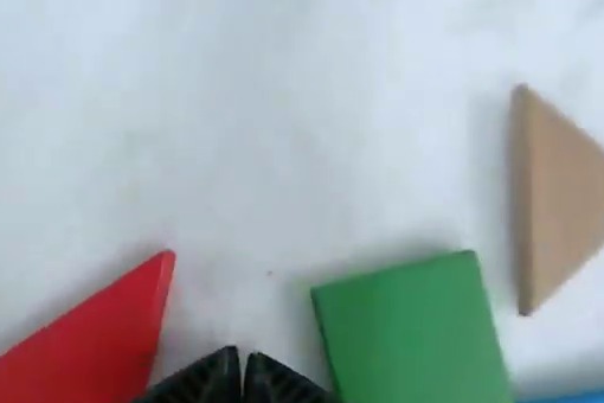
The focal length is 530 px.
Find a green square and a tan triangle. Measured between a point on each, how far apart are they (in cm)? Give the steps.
Green square: at (410, 338), depth ≈ 12.8 cm
Tan triangle: at (573, 187), depth ≈ 12.7 cm
Difference in the image plane ≈ 5.2 cm
Depth difference = 12.8 − 12.7 = 0.1 cm
Distance = √(difference in the image plane² + depth difference²) = √(5.2² + 0.1²) = 5.2 cm
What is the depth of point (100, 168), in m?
0.137
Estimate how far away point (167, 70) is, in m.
0.134
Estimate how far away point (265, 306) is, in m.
0.135
